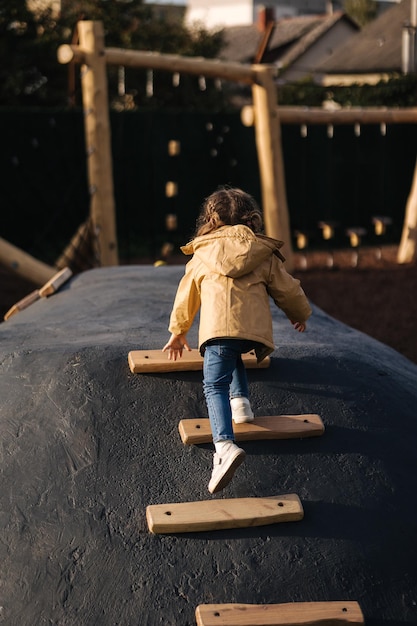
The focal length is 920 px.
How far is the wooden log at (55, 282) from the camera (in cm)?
814.1
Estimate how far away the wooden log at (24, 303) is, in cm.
804.7
